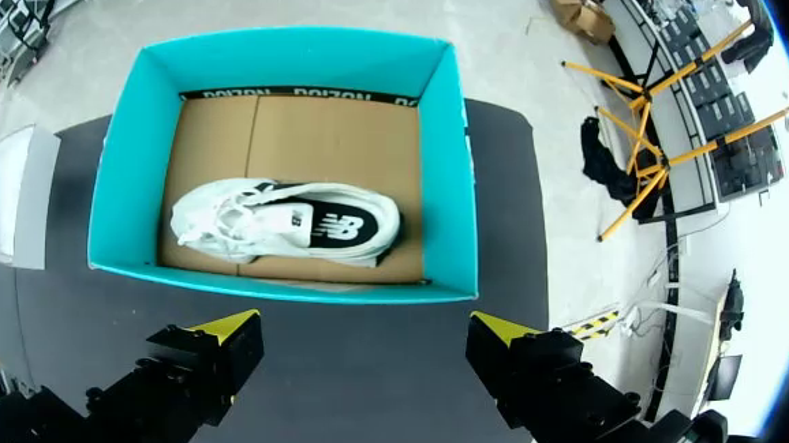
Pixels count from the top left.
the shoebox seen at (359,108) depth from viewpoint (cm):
41.8
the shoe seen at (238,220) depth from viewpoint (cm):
29.7
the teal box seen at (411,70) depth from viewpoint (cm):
34.4
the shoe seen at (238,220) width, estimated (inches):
3.1
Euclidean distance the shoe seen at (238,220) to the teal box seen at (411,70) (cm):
28.5
